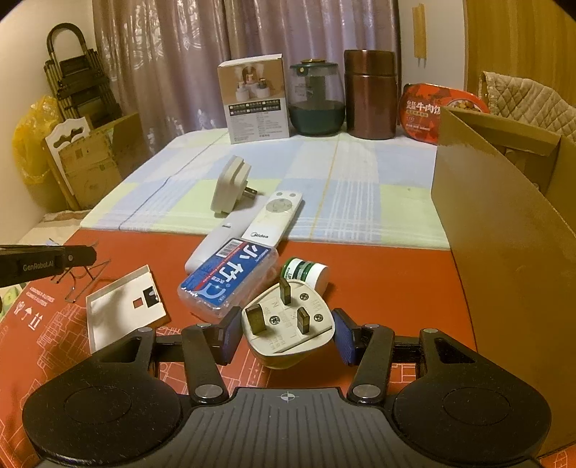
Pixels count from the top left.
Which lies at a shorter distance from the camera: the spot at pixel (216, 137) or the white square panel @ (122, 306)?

The white square panel @ (122, 306), by the look of it.

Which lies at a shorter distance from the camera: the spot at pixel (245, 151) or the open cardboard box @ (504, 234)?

The open cardboard box @ (504, 234), by the look of it.

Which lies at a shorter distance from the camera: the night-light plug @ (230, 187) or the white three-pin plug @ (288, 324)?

The white three-pin plug, by the look of it.

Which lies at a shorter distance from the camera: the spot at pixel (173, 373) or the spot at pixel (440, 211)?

The spot at pixel (173, 373), by the look of it.

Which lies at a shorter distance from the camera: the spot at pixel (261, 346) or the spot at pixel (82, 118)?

The spot at pixel (261, 346), by the look of it.

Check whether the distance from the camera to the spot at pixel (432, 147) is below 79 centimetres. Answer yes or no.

Yes.

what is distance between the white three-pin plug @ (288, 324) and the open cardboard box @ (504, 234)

Close to 15.1 centimetres.

